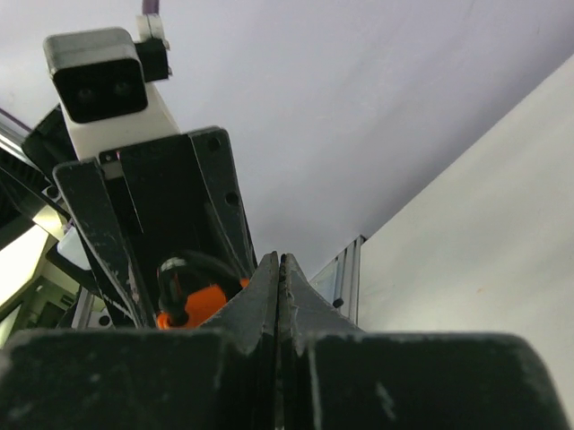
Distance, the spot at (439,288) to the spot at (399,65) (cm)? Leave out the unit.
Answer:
35.0
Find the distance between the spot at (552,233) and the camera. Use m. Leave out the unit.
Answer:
0.373
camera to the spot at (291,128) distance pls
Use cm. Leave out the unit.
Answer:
69.2
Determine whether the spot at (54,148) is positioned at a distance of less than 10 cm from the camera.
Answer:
no
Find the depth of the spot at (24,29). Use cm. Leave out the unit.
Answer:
67.1
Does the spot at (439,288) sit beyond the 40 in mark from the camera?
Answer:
no
